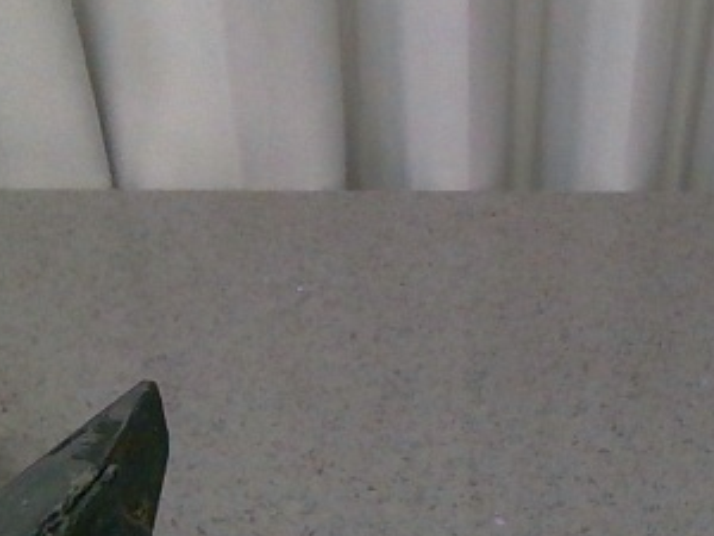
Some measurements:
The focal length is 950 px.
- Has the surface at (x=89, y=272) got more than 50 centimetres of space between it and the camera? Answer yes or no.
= Yes
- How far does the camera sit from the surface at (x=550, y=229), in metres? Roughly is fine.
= 0.65
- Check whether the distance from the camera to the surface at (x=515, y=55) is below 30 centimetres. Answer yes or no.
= No
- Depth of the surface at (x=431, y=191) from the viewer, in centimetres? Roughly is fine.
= 71
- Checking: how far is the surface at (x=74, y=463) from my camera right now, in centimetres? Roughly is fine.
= 9
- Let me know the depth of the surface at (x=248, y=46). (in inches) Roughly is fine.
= 26
